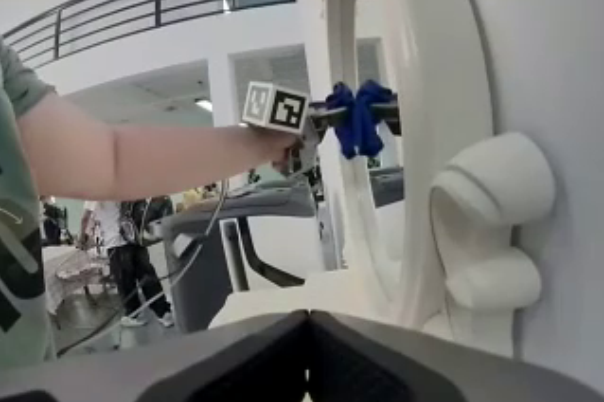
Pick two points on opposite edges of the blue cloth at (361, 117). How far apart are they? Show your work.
True size ≈ 12.0 cm
Endpoints: (359, 90), (365, 156)
Apparent size = √((365 − 359)² + (156 − 90)²) = 66 px
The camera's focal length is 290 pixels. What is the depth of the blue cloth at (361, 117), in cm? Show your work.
Distance = focal length × true size ÷ apparent size = 290 × 12.0 ÷ 66 = 52.7 cm
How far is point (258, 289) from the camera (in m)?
1.081
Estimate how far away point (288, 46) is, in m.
2.689
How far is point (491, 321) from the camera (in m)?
0.144
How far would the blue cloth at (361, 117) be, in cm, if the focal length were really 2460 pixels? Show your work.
Distance = focal length × true size ÷ apparent size = 2460 × 12.0 ÷ 66 = 447.3 cm
